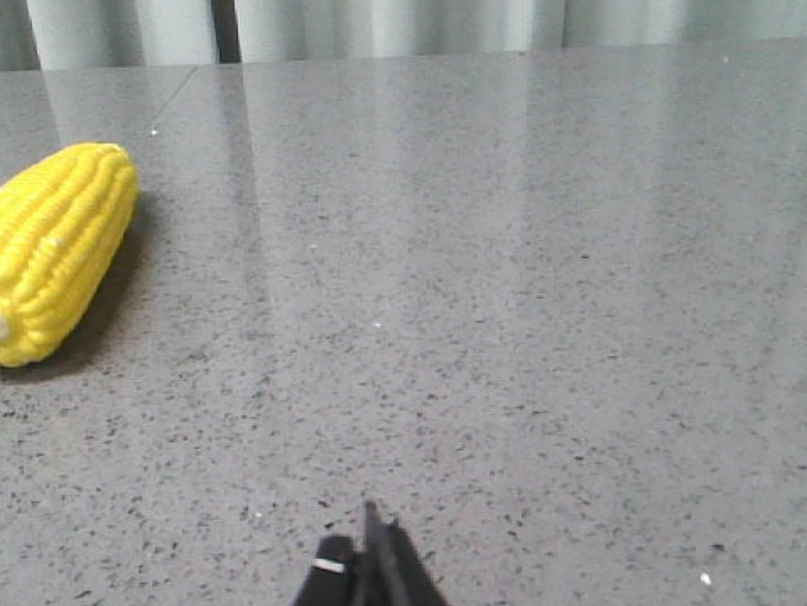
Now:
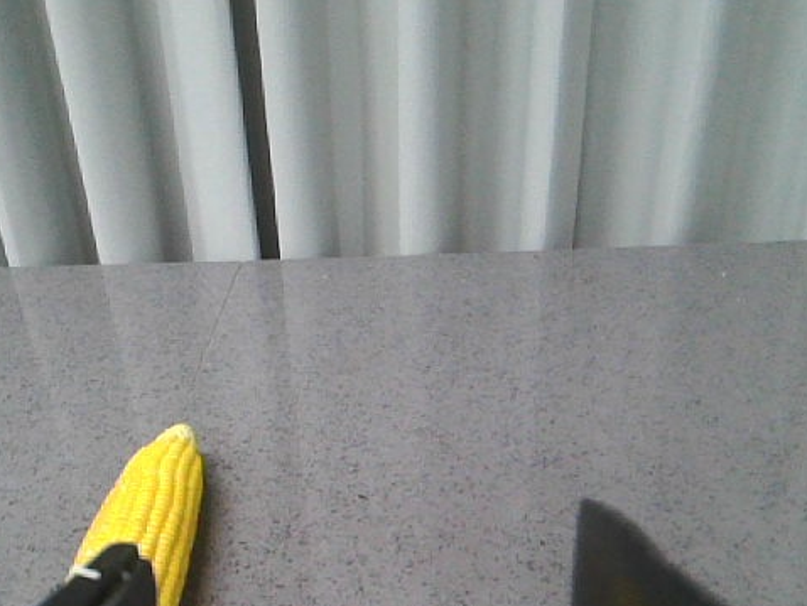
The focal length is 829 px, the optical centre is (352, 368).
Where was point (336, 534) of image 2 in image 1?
[291, 244]
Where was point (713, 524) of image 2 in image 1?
[723, 223]
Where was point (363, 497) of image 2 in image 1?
[324, 217]
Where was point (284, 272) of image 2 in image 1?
[245, 71]
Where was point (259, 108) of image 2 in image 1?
out of view
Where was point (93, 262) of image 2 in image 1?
[34, 69]
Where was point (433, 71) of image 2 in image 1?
out of view
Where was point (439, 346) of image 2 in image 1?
[414, 115]
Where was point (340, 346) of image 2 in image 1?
[303, 118]
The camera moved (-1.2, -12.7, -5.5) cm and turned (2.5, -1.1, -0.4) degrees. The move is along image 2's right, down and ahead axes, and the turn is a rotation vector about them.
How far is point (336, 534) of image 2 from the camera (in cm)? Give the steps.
Same point in image 1: (291, 244)
Lens distortion: small
Corrected for the turn = (291, 244) rotated by (-2.5, 1.1, 0.4) degrees = (308, 281)
Disparity in y = 281 − 534 = -253 px
Pixels from centre = 281 − 368 = -87 px
Depth = (focal length × move down − pixels from centre × move ahead) / disparity = (829 × (-12.7) − (-87) × (-5.5)) / (-253) = (-10528.3 − 478.5) / (-253) = -11006.8 / (-253) = 43.5 cm
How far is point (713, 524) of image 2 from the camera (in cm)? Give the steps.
Same point in image 1: (723, 223)
Lens distortion: small
Corrected for the turn = (723, 223) rotated by (-2.5, 1.1, 0.4) degrees = (741, 262)
Disparity in y = 262 − 524 = -262 px
Pixels from centre = 262 − 368 = -106 px
Depth = (focal length × move down − pixels from centre × move ahead) / disparity = (829 × (-12.7) − (-106) × (-5.5)) / (-262) = (-10528.3 − 583) / (-262) = -11111.3 / (-262) = 42.4 cm
